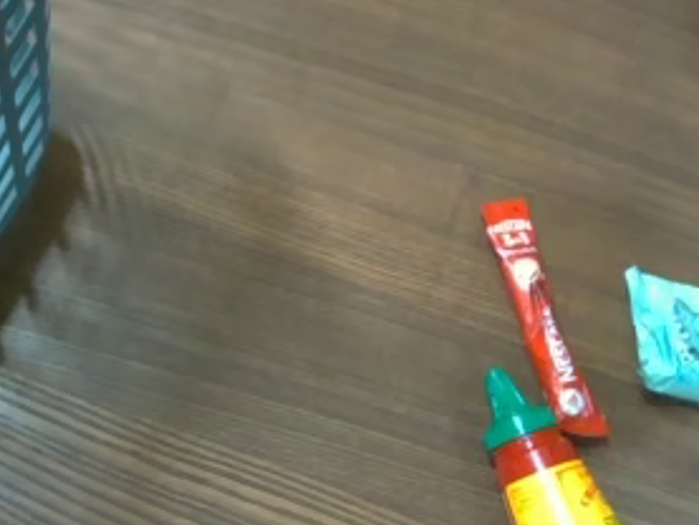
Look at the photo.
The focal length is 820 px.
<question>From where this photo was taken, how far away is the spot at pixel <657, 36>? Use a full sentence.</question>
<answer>The z-distance from the camera to the spot at pixel <657, 36> is 61.7cm.</answer>
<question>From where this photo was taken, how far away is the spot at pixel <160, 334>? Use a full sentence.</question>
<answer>The z-distance from the camera to the spot at pixel <160, 334> is 44.7cm.</answer>
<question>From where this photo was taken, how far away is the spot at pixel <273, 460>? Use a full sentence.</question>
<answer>The z-distance from the camera to the spot at pixel <273, 460> is 43.3cm.</answer>
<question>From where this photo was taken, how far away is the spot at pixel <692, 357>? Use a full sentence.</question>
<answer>The z-distance from the camera to the spot at pixel <692, 357> is 48.1cm.</answer>
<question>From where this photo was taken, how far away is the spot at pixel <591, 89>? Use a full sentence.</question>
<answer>The z-distance from the camera to the spot at pixel <591, 89> is 58.3cm.</answer>
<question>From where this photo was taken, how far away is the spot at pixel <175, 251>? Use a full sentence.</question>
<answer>The z-distance from the camera to the spot at pixel <175, 251> is 46.9cm.</answer>
